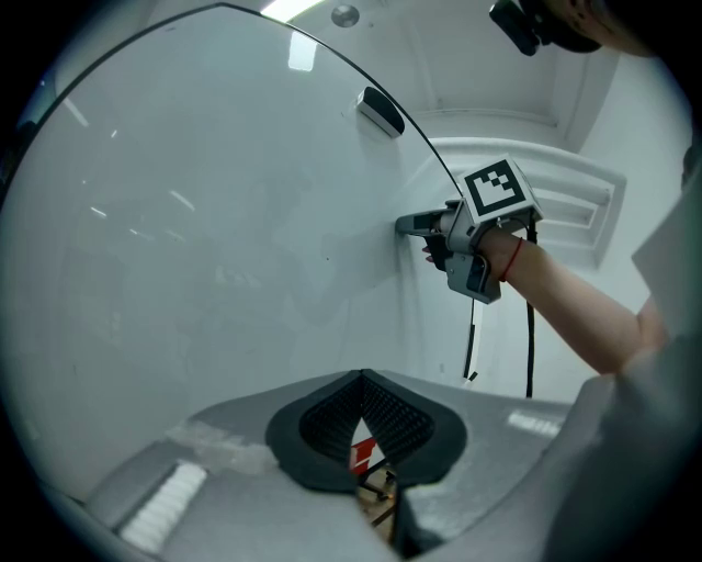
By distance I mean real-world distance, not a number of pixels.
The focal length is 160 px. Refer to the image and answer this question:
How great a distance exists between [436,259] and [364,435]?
0.310 meters

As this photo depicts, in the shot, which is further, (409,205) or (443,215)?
(409,205)

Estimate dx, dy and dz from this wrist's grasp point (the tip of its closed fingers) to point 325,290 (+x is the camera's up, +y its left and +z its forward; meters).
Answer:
(0.045, 0.038, 0.069)

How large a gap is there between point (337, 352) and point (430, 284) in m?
0.262

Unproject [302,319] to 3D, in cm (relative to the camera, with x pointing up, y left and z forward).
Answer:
(-3.8, 5.1, 16.0)

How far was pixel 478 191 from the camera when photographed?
134mm

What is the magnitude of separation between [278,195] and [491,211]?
0.700 ft

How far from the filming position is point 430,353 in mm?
350

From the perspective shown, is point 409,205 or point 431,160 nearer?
point 409,205

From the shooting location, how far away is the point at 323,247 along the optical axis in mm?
178

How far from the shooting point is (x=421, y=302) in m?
0.318

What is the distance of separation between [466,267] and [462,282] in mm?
20

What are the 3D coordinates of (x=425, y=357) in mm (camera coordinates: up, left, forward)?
(-165, -160, 331)

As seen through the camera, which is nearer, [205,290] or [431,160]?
[205,290]

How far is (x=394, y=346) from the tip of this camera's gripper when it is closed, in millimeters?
166

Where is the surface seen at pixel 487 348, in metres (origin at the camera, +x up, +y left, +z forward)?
(-0.401, -0.820, 0.805)

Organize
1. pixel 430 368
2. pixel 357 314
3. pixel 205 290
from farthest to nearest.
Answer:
pixel 430 368, pixel 357 314, pixel 205 290

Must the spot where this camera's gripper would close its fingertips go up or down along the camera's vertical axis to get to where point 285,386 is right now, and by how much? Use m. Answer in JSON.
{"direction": "down", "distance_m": 0.049}

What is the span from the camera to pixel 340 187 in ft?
0.643

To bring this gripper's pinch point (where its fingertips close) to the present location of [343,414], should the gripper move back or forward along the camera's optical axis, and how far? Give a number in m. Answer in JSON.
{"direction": "back", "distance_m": 0.028}

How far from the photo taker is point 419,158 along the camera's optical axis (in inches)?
14.21

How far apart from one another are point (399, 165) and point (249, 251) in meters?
0.328

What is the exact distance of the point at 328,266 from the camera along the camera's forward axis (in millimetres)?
183

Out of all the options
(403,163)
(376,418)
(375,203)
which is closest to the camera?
(376,418)

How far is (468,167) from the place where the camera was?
2.363 feet

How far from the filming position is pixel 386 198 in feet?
0.839

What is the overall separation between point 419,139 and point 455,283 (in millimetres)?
470
